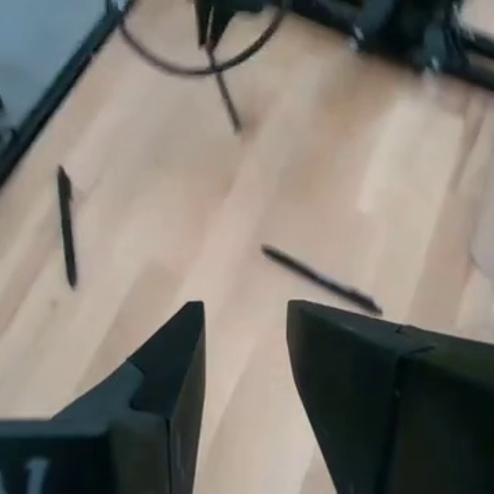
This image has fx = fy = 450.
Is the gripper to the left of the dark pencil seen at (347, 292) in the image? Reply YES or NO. YES
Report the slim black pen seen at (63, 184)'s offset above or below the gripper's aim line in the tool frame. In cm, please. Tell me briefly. It's 6 cm down in the gripper's frame.
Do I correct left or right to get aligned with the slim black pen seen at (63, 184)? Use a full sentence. To reach the slim black pen seen at (63, 184), the hand has to go left.
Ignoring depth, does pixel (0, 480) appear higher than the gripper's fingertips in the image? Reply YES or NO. NO.
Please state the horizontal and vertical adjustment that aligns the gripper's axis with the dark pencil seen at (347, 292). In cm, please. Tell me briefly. Shift 15 cm right and 17 cm down.
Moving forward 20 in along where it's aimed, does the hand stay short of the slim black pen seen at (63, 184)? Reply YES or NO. NO
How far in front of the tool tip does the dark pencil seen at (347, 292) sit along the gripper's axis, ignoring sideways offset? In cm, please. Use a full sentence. The axial distance from the jaws to the dark pencil seen at (347, 292) is 34 cm.
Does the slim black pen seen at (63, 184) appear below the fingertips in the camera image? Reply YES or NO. NO.
